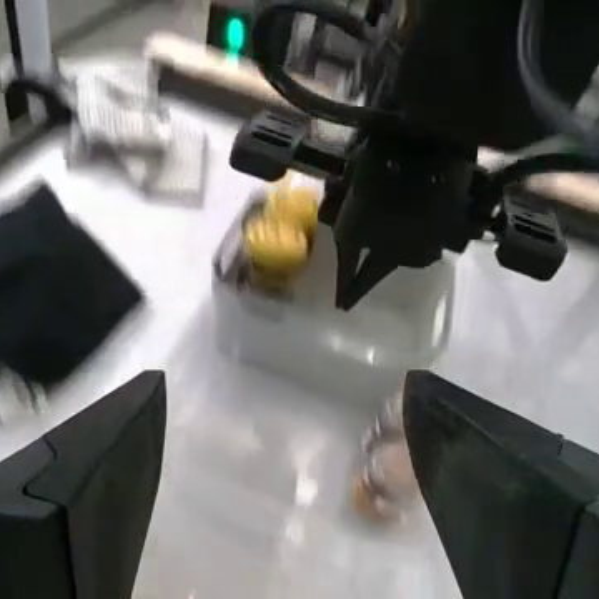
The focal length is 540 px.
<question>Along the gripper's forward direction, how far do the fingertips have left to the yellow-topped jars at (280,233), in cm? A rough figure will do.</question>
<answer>32 centimetres</answer>
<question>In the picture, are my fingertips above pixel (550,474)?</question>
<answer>yes</answer>
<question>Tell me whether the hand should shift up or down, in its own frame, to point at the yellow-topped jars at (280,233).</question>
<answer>down</answer>
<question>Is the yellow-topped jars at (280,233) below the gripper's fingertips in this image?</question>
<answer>no</answer>
